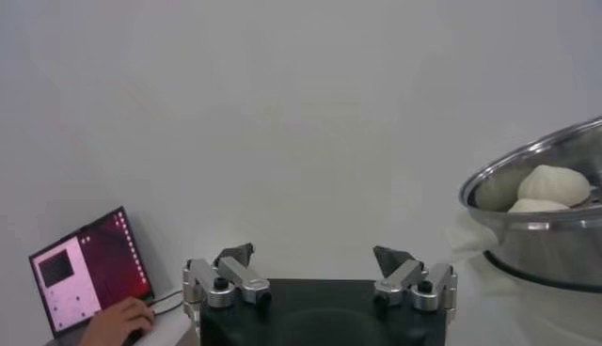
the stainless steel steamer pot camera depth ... 0.259 m
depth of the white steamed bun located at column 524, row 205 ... 0.348 m
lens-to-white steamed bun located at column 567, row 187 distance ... 0.396 m
